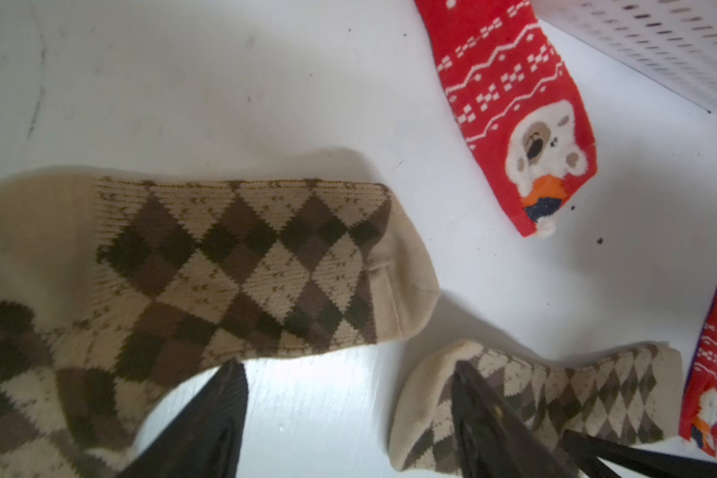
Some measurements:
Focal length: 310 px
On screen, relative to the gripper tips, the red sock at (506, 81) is higher.
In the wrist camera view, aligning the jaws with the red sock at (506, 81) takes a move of 8.1 centimetres to the right and 6.9 centimetres up.
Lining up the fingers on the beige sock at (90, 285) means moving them 8.7 centimetres to the left and 1.8 centimetres up.
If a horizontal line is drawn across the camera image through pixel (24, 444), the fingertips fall above it.
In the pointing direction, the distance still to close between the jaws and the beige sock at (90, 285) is 1.8 centimetres.
